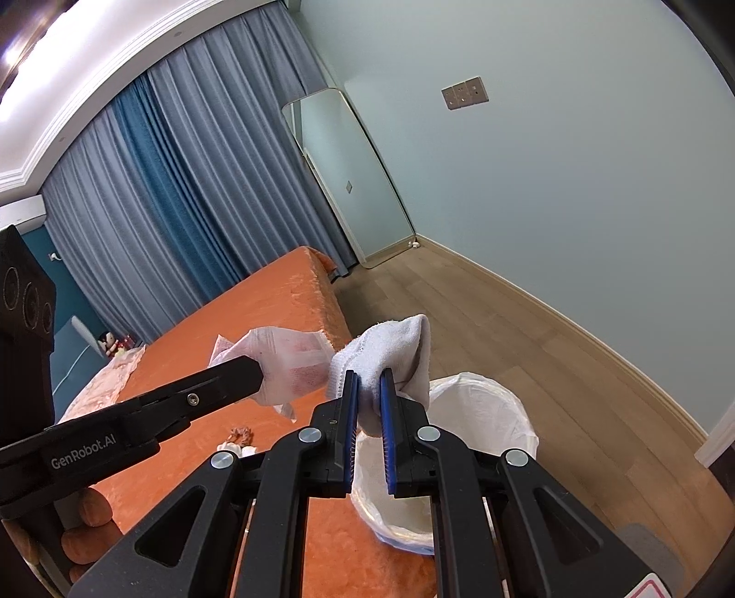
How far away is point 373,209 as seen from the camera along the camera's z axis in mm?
2038

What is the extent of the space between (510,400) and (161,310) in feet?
8.039

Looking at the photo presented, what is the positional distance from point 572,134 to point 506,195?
1.388 feet

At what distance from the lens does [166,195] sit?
5.093ft

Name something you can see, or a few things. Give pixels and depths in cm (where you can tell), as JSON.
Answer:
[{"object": "mirror", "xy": [349, 179]}, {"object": "wipe", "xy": [289, 363]}, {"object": "wooden floor", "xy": [528, 330], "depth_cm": 102.4}, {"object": "white sock-like cloth", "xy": [390, 354], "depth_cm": 11.9}]

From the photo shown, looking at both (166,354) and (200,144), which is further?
(200,144)

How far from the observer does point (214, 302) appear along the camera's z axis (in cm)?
148.3

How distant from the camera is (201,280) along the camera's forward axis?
187.6cm

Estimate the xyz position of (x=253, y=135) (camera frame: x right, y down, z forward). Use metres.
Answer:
(-0.800, -1.204, 1.582)

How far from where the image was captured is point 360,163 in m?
1.891

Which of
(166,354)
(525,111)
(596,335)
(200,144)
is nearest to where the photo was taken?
(525,111)

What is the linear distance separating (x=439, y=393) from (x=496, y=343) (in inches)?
30.34

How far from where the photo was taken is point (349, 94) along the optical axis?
1.616 m

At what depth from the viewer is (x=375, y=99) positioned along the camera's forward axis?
136.2 centimetres

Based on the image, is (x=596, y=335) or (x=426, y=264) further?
(x=426, y=264)

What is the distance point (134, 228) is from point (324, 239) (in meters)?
1.539

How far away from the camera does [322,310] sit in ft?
2.860

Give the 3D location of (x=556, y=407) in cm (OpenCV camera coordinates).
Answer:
(59.6, 31.1, 72.9)
